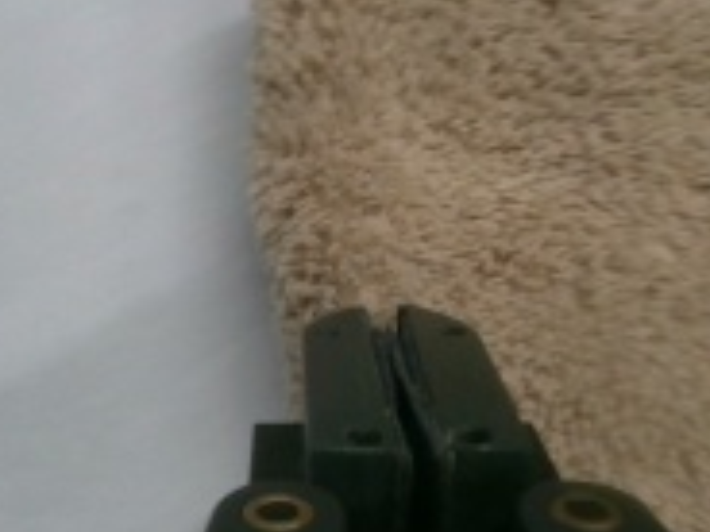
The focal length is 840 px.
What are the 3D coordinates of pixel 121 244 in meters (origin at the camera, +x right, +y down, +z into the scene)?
(-0.037, -0.003, 0.131)

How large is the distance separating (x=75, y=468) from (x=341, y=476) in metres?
0.055

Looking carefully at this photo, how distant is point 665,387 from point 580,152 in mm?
40

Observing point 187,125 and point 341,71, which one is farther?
point 187,125

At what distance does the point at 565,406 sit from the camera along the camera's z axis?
0.379 ft

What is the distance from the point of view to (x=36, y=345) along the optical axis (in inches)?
4.69

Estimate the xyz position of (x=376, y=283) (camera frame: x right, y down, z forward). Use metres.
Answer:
(0.003, 0.002, 0.111)

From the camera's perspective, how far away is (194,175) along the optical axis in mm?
141

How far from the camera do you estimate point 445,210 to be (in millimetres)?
125

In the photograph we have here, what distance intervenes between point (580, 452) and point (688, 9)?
0.080 metres

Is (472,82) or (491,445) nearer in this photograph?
(491,445)

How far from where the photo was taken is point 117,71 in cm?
14.6

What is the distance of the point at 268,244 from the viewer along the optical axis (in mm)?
105

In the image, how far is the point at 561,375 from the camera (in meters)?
0.117

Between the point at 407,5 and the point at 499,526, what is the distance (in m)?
0.091

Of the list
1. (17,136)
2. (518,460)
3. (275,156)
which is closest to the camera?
(518,460)

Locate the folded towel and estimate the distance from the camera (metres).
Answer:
[615,217], 0.133 metres

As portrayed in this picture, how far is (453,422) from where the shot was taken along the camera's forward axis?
0.252 feet
